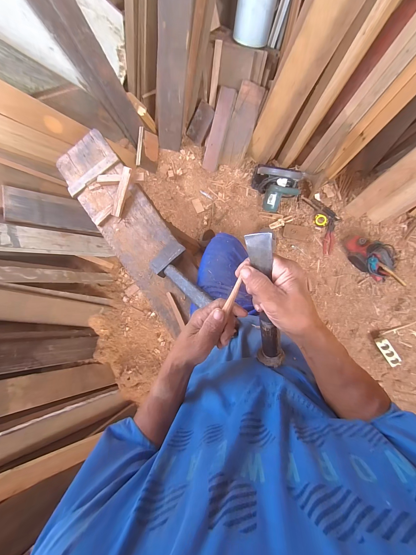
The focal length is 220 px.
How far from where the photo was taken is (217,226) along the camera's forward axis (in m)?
1.26

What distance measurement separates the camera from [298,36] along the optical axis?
2.542 feet

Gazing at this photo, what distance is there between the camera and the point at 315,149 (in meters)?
1.07

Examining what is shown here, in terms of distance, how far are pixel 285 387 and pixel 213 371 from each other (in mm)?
166

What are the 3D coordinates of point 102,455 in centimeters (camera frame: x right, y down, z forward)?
(-15.1, 25.9, 31.4)

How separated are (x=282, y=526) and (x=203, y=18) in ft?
4.73

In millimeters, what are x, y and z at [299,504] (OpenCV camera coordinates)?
(82, 202, 186)

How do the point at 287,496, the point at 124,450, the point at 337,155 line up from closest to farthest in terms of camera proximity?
the point at 287,496
the point at 124,450
the point at 337,155

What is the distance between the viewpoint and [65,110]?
3.539 feet

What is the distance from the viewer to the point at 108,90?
1041 millimetres

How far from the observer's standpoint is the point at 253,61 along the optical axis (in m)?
1.02

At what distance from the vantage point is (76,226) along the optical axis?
1086 mm

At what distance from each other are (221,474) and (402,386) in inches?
56.13

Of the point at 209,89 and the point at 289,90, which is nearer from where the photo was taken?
the point at 289,90

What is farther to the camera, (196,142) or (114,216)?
(196,142)

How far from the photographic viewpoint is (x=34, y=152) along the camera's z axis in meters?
0.98

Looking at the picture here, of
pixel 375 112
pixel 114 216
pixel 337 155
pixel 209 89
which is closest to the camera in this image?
pixel 114 216

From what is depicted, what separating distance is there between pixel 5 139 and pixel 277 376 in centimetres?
128.7

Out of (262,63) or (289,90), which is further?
(262,63)

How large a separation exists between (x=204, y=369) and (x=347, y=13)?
3.629 ft

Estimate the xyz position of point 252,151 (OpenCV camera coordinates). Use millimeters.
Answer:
(253, -697, 1226)

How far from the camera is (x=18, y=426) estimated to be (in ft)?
2.26

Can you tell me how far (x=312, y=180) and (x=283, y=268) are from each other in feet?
3.62
